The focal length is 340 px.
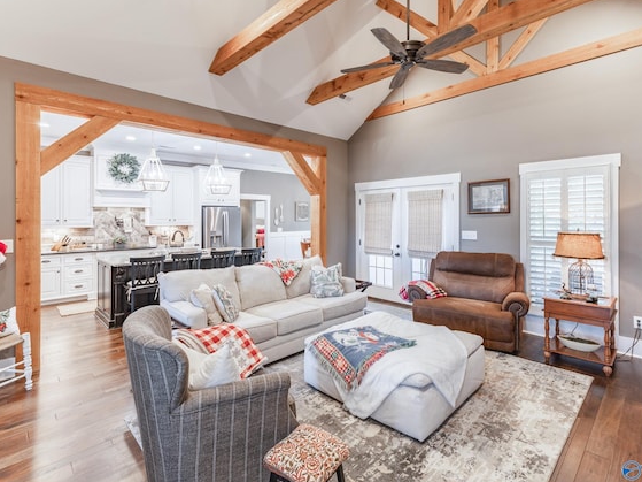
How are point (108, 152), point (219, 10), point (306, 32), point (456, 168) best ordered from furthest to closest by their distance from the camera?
point (108, 152), point (456, 168), point (306, 32), point (219, 10)

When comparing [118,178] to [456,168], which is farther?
[118,178]

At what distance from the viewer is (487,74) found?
484 cm

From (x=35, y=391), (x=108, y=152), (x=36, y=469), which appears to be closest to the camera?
(x=36, y=469)

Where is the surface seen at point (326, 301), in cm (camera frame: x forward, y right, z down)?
(430, 8, 77)

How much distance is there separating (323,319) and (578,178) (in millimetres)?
3494

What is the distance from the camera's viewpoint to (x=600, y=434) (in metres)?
2.35

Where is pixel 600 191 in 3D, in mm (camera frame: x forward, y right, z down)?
(3906, 3237, -571)

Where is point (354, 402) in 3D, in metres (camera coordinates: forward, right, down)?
(2.60, 0.26, 1.23)

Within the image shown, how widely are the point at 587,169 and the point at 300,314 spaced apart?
12.4 feet

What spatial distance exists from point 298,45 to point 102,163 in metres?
4.64

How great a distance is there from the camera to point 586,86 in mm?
4033

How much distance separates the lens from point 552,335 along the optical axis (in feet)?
13.8

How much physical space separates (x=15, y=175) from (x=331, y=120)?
4.36m

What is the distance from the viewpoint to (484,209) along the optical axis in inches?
193

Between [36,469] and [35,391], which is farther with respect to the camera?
[35,391]

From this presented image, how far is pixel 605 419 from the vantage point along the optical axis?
2.53 metres

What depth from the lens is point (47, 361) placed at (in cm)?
361

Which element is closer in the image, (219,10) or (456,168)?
(219,10)

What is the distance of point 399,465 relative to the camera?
6.81 ft

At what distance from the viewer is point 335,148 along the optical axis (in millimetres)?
6528

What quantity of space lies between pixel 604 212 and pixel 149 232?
26.1 ft

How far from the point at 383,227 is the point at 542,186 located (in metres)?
2.56
